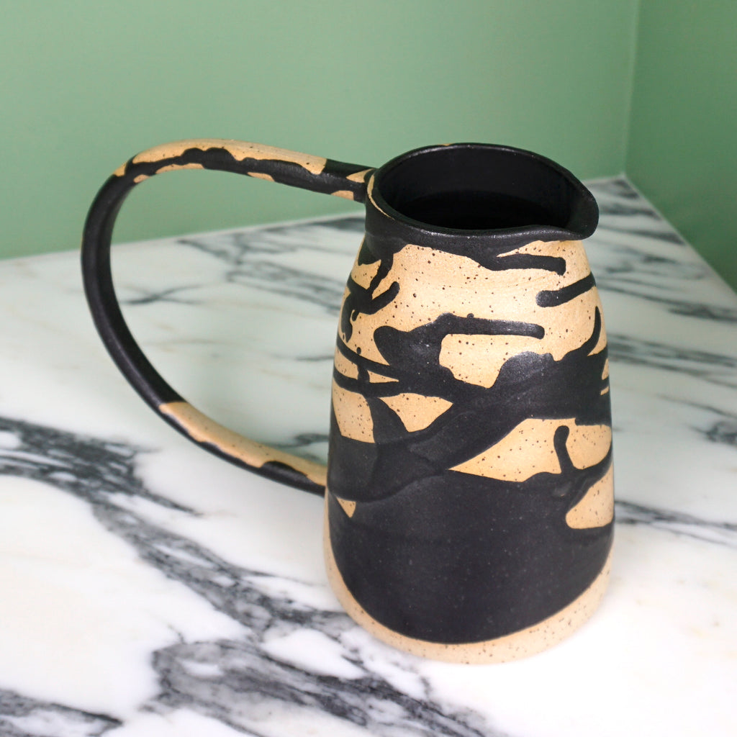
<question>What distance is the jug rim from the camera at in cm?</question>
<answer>56.9 cm</answer>
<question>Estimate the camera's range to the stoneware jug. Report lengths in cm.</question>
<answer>52.9 cm</answer>
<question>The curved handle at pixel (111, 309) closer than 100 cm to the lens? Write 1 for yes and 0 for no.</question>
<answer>1</answer>
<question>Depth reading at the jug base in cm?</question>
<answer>58.0 cm</answer>
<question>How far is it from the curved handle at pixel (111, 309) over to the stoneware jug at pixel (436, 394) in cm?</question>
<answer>18.3 cm</answer>
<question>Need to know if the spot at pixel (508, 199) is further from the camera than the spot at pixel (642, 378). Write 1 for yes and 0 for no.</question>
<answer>0</answer>
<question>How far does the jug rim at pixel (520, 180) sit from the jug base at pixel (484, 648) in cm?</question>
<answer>18.4 cm</answer>
